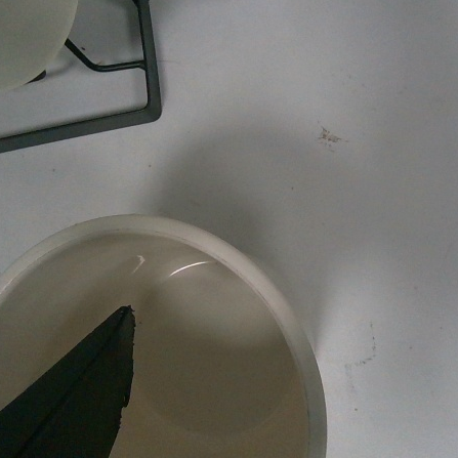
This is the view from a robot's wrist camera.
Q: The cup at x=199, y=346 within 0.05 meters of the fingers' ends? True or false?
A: false
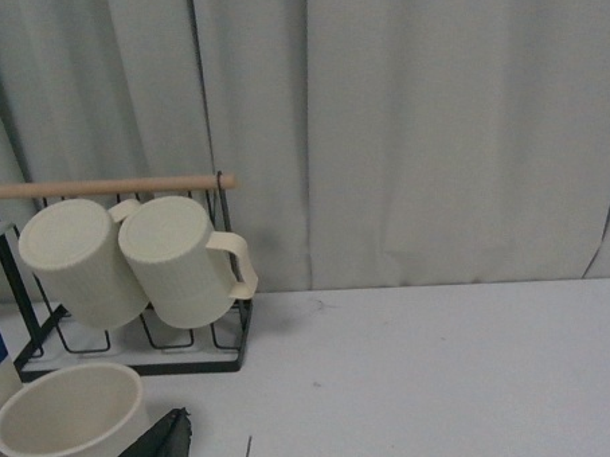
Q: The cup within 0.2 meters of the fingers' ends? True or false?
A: false
